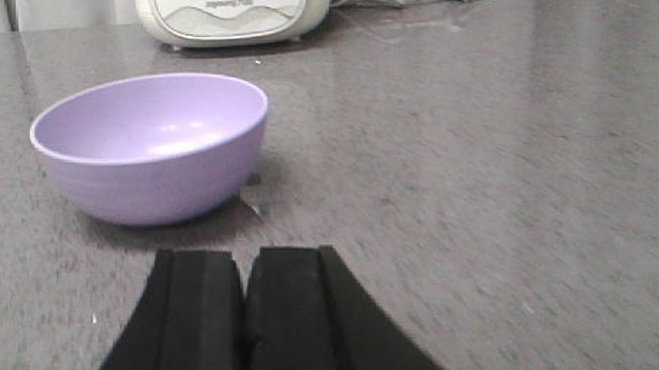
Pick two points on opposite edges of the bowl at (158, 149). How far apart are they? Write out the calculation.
Actual span ≈ 11.6 cm
Edges: (41, 162), (262, 138)
Apparent span = √((262 - 41)² + (162 - 138)²) = 222 px
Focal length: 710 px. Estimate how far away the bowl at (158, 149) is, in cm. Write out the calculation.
Distance from the camera = focal length · actual span / apparent span = 710 · 11.6 / 222 = 37.1 cm
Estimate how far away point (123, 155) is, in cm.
44.4
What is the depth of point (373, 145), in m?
0.48
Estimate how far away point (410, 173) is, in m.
0.43
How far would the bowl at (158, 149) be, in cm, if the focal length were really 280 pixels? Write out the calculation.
Distance from the camera = focal length · actual span / apparent span = 280 · 11.6 / 222 = 14.6 cm
